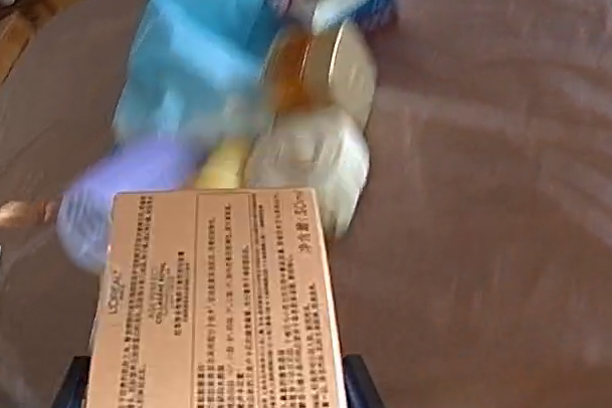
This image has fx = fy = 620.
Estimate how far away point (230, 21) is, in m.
0.32
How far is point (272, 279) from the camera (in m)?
0.11
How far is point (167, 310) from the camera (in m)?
0.11
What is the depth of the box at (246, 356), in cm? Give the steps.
Physical size ~ 4.1 cm
Edge pixels: (93, 360), (338, 354)
Size in pixels = sqrt((338 - 93)**2 + (360 - 354)**2) = 245 px
Distance = focal length * physical size / size in pixels = 620 * 4.1 / 245 = 10.4 cm
